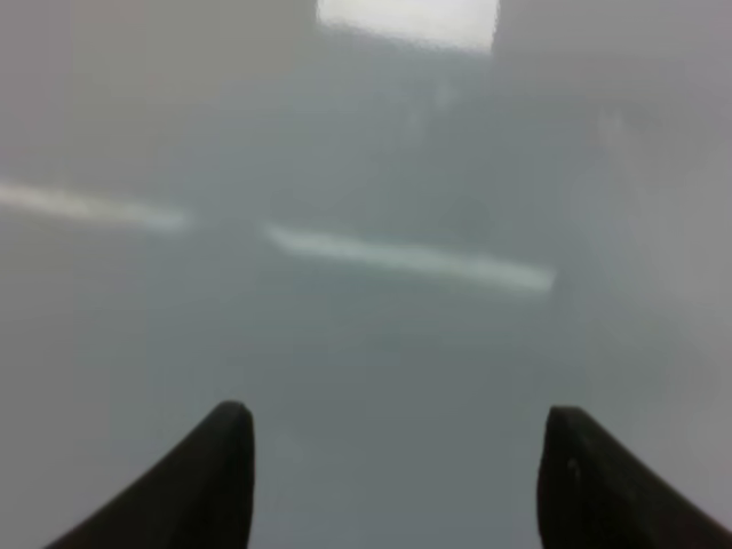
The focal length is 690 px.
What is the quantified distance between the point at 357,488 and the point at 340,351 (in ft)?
0.173

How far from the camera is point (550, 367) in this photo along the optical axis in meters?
0.254

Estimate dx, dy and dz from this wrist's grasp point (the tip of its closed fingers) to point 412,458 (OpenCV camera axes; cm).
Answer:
(1.1, 3.6, 13.4)

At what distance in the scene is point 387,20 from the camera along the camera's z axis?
0.809ft

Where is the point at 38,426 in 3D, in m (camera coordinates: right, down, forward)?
(-0.125, 0.055, 0.263)

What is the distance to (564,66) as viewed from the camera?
0.806 feet

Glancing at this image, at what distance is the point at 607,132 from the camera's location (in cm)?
24.7

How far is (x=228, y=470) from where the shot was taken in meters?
0.096

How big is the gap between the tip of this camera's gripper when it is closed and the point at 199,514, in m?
0.044

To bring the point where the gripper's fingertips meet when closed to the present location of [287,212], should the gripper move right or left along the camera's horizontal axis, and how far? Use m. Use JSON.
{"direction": "left", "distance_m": 0.034}

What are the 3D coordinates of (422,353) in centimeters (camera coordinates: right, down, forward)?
(1.8, 2.8, 25.5)

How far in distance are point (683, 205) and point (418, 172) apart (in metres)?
0.095

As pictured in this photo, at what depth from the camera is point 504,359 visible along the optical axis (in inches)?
10.00

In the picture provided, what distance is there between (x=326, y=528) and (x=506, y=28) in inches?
7.64

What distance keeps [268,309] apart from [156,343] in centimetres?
4.4

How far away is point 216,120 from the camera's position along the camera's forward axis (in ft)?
0.825

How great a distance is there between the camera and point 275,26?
24.8 centimetres

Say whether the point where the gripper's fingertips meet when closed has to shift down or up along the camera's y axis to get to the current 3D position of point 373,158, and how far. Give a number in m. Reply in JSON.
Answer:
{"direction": "up", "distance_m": 0.074}

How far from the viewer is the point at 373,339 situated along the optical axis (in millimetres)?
255

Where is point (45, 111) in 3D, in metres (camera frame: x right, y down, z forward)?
(-0.118, -0.061, 0.254)

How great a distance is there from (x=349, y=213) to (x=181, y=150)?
0.065 metres
